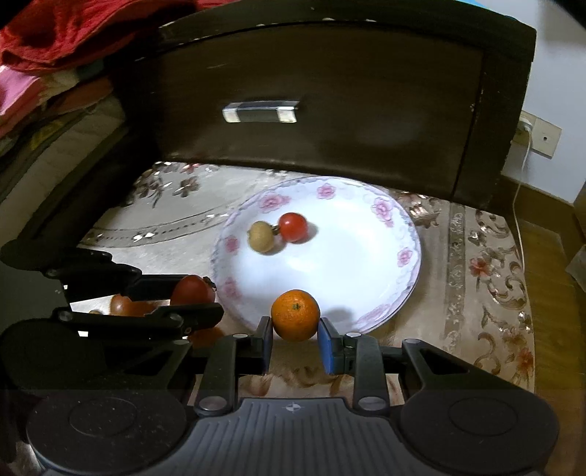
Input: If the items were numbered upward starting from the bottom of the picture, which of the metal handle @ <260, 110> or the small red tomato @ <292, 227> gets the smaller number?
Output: the small red tomato
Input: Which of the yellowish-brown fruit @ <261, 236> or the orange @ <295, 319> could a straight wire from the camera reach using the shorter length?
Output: the orange
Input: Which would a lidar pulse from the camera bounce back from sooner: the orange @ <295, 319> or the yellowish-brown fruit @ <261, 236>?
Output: the orange
